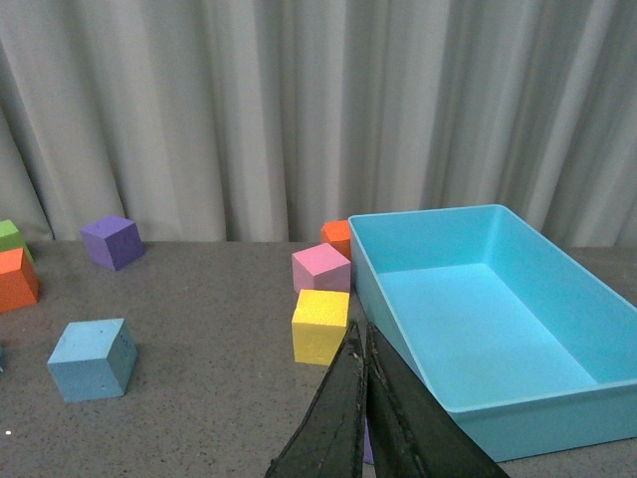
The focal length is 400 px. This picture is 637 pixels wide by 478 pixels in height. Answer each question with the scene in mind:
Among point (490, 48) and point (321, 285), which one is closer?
point (321, 285)

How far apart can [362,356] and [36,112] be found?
0.688 meters

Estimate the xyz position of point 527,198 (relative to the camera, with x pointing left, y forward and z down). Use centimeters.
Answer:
(-36.1, 68.4, -7.8)

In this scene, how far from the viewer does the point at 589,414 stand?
12.99 inches

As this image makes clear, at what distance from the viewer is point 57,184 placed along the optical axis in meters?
0.638

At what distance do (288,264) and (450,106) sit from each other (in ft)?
1.192

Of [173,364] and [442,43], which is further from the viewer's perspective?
[442,43]

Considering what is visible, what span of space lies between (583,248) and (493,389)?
0.405m

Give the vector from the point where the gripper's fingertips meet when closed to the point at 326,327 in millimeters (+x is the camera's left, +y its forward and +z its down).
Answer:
(-1, 327, 67)

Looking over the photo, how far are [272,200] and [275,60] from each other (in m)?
0.219

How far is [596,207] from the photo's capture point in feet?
2.153

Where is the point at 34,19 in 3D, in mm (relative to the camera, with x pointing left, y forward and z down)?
(377, 521, -298)

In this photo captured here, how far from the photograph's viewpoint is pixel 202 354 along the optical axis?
1.563ft

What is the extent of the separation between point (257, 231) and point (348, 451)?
672 mm

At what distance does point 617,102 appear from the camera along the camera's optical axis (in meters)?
0.604

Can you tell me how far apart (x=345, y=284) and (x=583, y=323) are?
11.18 inches

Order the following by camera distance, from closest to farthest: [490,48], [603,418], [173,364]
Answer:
1. [603,418]
2. [173,364]
3. [490,48]

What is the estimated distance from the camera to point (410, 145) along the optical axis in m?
0.638

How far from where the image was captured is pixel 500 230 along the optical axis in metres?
0.597

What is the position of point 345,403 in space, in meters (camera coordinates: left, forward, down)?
(-0.005, 0.071, 0.029)

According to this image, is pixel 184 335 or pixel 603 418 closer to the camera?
pixel 603 418

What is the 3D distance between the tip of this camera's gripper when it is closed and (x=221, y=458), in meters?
0.331

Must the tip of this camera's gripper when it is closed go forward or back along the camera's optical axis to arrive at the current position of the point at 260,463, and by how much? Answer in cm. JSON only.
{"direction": "forward", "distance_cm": 25.9}

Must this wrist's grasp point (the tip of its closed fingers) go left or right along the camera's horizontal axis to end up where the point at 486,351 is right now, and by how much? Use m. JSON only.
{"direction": "right", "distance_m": 0.194}

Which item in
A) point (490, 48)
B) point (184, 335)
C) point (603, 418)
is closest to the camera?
point (603, 418)

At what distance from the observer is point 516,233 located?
0.559m

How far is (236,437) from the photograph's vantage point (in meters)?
0.382
